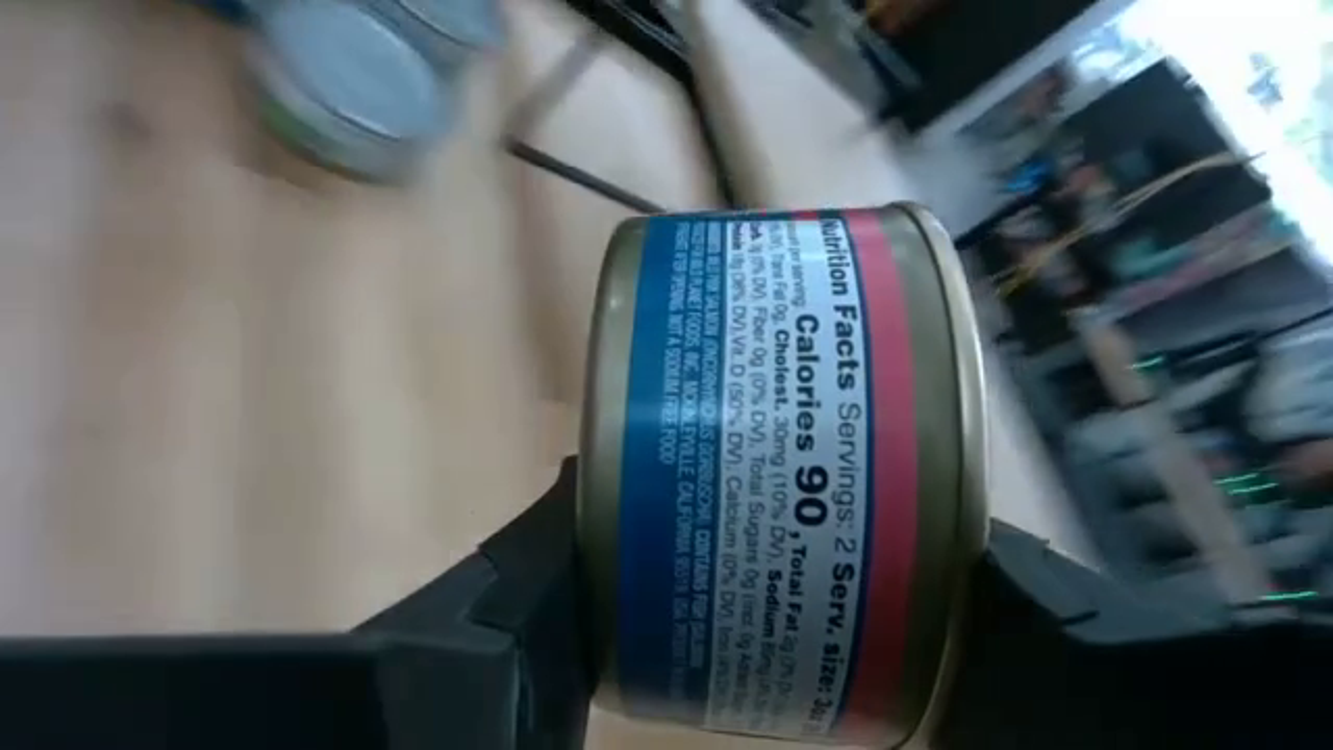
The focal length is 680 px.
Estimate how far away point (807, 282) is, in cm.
8.6
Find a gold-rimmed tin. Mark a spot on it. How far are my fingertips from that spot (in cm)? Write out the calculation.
Where the fingertips would meet: pixel (741, 496), depth ≈ 10.9 cm
Gold-rimmed tin: pixel (782, 469), depth ≈ 7.8 cm
Forward = object depth − fingertip depth = 7.8 − 10.9 = -3.1 cm
Right of the fingertips ≈ 0.2 cm
Down from the fingertips ≈ -0.8 cm
Distance = √(forward² + right² + down²) = √((-3.1)² + 0.2² + (-0.8)²) = 3.2 cm
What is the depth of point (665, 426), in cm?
8.0
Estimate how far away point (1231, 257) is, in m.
2.911
